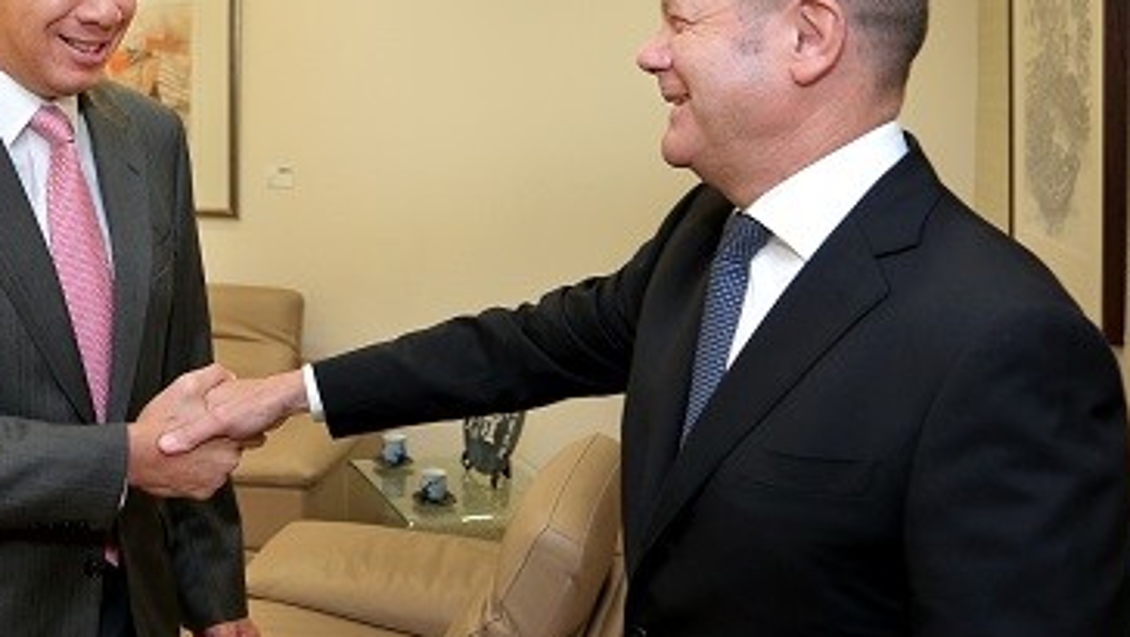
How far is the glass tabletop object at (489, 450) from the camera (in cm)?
399.2
